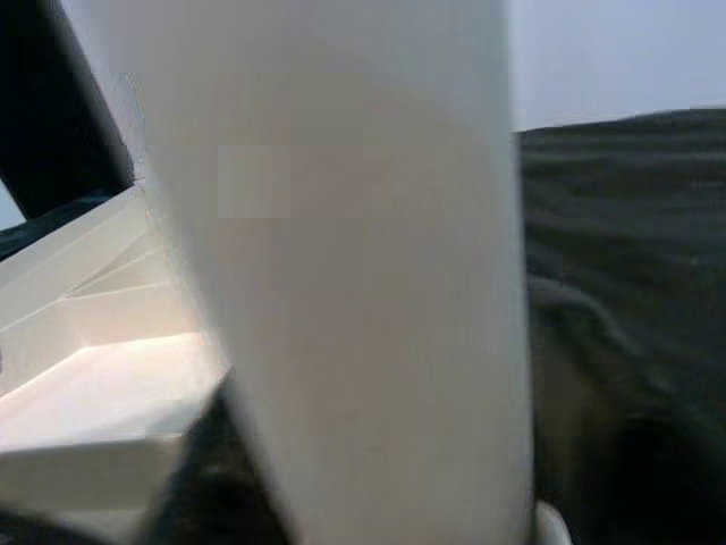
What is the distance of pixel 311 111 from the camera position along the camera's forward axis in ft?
0.183

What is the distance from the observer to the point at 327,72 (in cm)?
5.4

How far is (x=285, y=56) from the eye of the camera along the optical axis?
0.176ft
